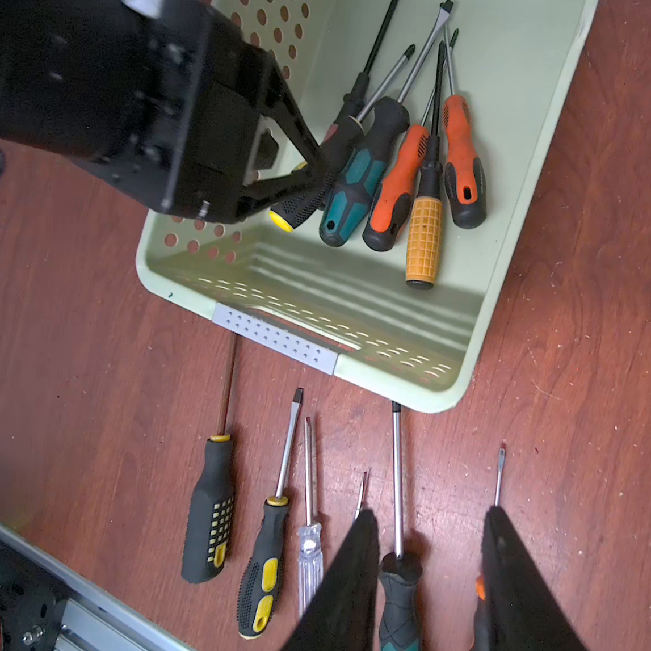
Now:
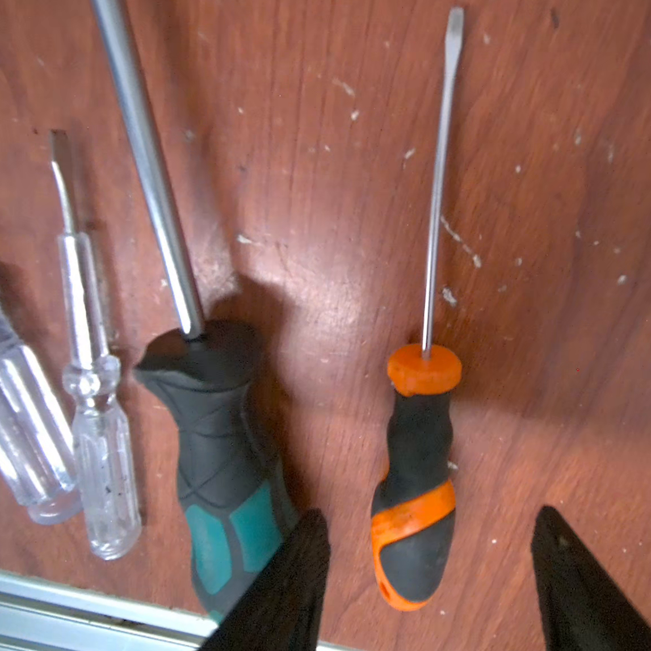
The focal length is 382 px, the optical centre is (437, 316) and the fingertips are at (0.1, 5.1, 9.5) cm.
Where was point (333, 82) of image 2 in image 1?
[460, 463]
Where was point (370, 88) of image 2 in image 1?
[472, 466]
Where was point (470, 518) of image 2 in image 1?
out of view
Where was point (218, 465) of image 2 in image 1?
[401, 623]
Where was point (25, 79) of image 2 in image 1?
[358, 453]
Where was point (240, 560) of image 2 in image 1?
out of view
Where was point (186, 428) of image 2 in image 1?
[391, 602]
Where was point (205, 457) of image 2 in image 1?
[397, 617]
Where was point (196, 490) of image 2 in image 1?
[391, 635]
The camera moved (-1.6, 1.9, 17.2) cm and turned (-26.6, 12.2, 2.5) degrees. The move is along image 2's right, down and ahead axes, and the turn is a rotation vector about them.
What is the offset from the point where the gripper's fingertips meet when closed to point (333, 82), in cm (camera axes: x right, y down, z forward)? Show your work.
Match in image 1: (460, 463)
Lens distortion: small, but non-square pixels can throw off triangulation
Estimated depth ~ 8.6 cm
Right of the camera ~ -2.3 cm
Down from the camera ~ -4.9 cm
From the fingertips = (right, down, depth) - fingertips = (-2.3, -4.9, 8.6) - (0.1, 5.1, 9.5) = (-2.4, -10.0, -0.9) cm
Between the fingers? no
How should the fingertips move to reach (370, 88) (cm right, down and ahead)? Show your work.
Match in image 1: (472, 466)
Lens distortion: small, but non-square pixels can throw off triangulation
Estimated depth ~ 8.6 cm
Right of the camera ~ -1.5 cm
Down from the camera ~ -4.8 cm
From the fingertips = (right, down, depth) - fingertips = (-1.5, -4.8, 8.6) - (0.1, 5.1, 9.5) = (-1.6, -9.9, -0.9) cm
Between the fingers? no
